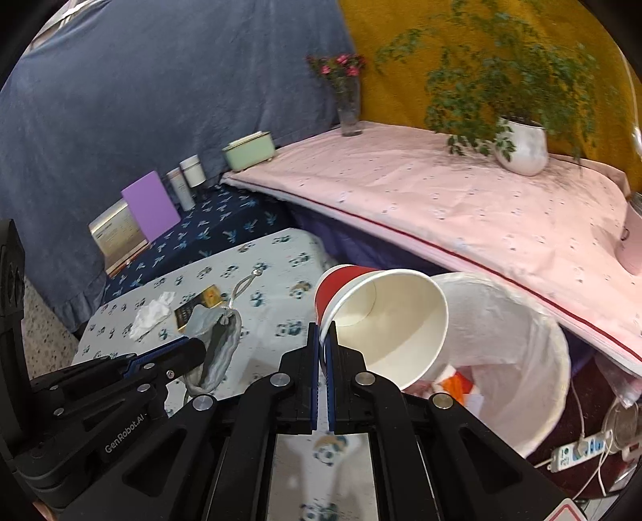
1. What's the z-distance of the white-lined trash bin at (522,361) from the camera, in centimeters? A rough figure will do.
24 cm
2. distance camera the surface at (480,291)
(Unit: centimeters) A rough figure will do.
29 cm
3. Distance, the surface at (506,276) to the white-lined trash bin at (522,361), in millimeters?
124 mm
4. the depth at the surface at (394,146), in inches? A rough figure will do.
29 in
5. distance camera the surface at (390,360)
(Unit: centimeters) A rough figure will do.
15 cm
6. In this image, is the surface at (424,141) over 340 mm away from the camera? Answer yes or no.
Yes
